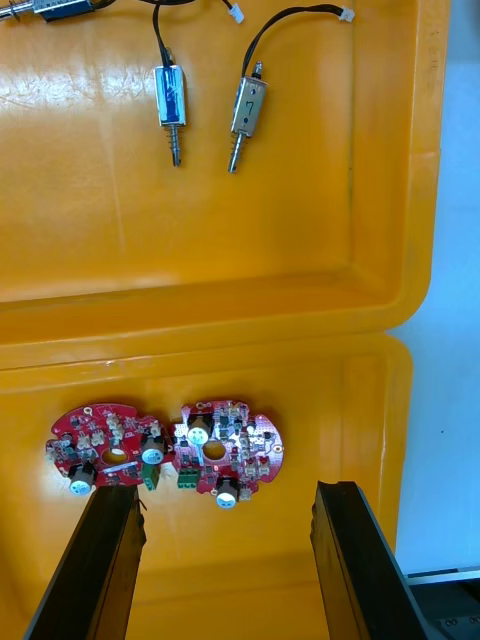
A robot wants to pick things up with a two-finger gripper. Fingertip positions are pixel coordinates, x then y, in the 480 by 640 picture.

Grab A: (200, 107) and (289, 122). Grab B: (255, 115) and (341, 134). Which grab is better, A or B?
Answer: A

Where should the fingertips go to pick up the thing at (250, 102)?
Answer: [[212, 119], [270, 137]]

